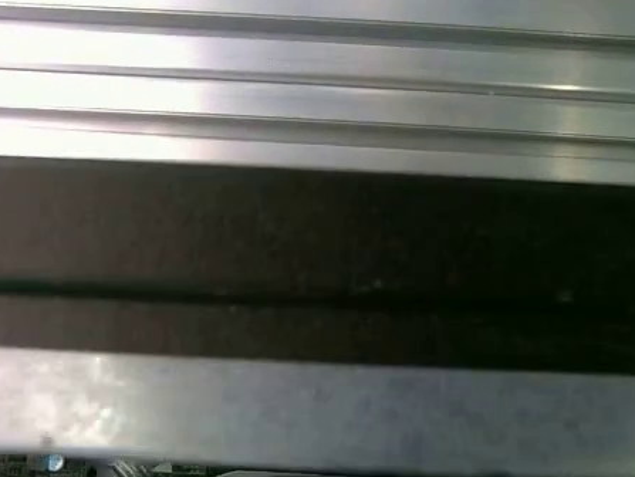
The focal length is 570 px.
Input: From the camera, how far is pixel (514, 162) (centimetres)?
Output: 22.0 cm
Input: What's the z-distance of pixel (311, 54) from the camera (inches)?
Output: 8.7 in
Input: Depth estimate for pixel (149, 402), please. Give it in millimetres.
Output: 164 mm
